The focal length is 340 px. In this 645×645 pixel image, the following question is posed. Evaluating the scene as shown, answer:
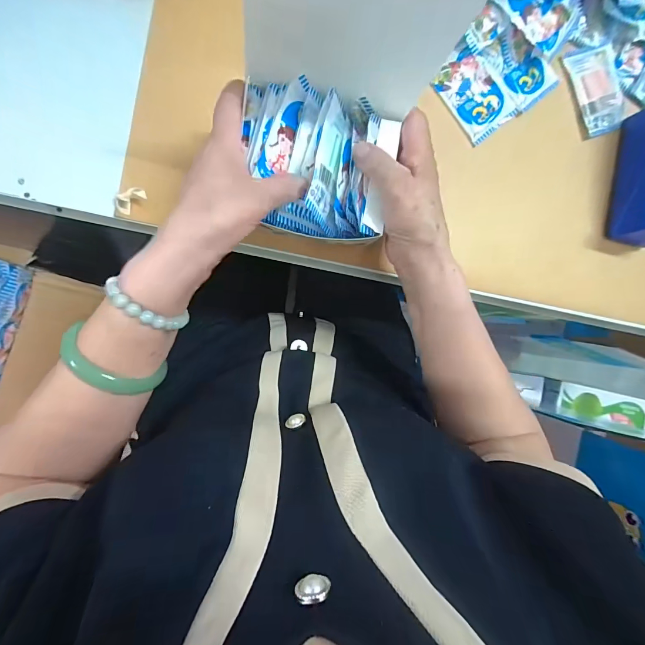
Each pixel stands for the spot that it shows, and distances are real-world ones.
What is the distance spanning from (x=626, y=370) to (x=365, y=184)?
1.347 meters

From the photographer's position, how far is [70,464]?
0.787 feet

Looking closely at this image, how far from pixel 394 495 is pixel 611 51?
0.564 metres

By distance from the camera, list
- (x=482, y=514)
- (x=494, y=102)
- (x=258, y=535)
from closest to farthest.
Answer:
(x=258, y=535)
(x=482, y=514)
(x=494, y=102)

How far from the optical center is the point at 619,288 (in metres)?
0.513

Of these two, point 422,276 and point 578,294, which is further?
point 578,294

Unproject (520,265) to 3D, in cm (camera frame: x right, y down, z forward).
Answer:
(36.7, -10.6, 63.7)

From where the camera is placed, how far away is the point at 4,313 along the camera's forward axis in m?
0.376

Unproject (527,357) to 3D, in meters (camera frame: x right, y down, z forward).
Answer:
(0.820, 0.138, 1.379)

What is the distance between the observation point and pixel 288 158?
0.912 ft

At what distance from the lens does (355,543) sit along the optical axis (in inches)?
7.37

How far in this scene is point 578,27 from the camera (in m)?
0.388

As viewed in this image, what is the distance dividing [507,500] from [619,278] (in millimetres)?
461

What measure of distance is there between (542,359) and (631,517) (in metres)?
1.056

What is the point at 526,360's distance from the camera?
1394 millimetres

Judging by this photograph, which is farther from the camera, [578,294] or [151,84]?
[578,294]

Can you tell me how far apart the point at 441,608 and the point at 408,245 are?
0.772 feet

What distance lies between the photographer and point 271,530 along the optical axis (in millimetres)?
192

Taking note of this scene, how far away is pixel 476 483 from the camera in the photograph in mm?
242

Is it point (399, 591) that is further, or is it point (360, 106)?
point (360, 106)

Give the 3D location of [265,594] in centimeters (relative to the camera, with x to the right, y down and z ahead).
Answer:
(-2.8, 13.2, 16.7)

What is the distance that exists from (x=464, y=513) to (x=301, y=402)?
0.500ft

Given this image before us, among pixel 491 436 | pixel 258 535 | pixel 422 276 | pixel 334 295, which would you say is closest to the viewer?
pixel 258 535
